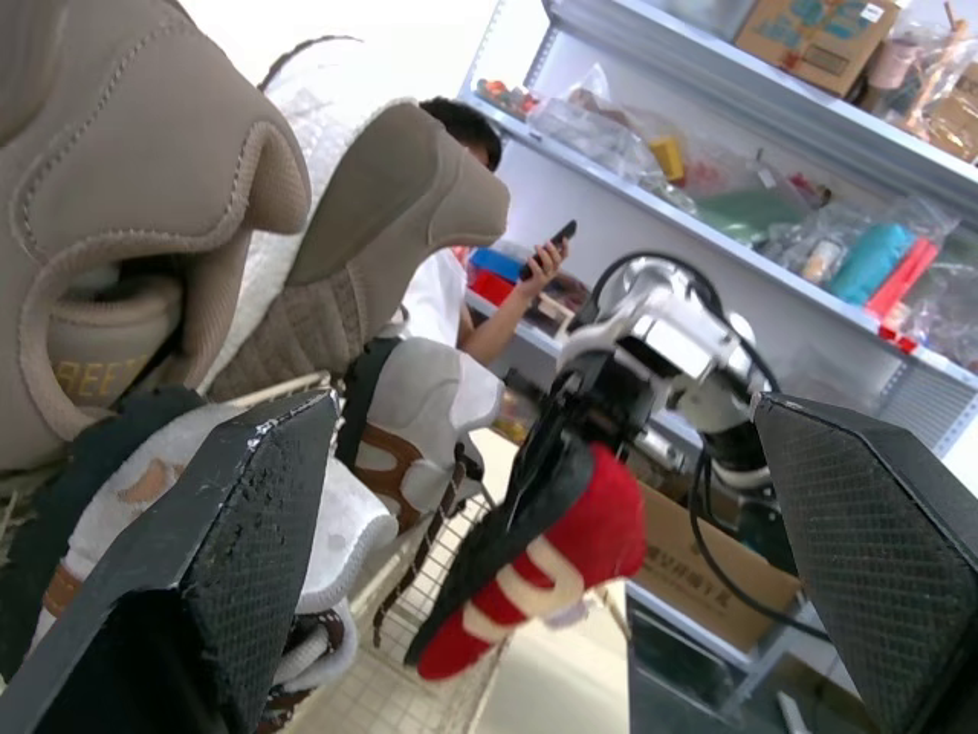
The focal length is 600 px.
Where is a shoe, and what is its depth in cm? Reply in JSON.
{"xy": [566, 534], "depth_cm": 23.9}
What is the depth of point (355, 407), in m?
0.270
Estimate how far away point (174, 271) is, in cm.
16.4
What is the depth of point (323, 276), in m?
0.250
